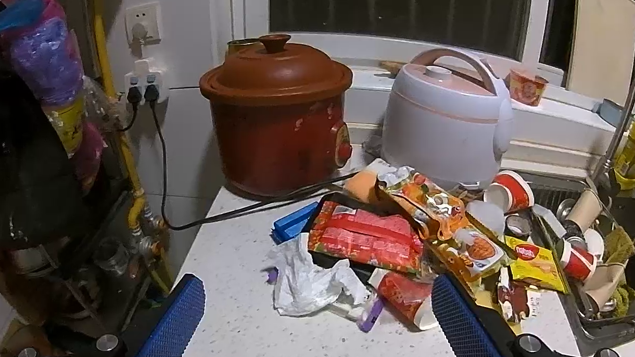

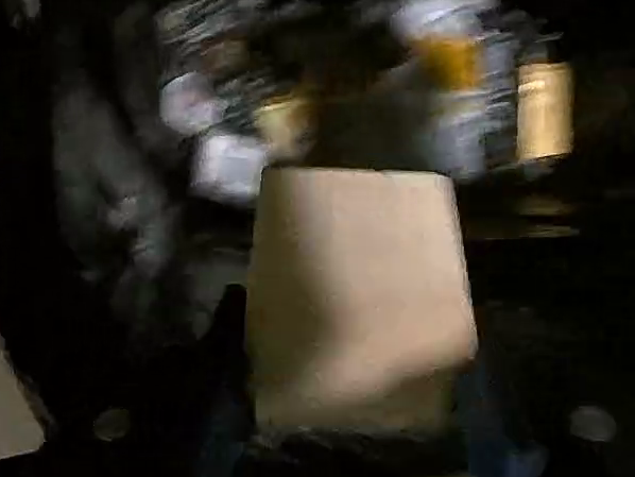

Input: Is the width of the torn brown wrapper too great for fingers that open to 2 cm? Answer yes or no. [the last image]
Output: Yes
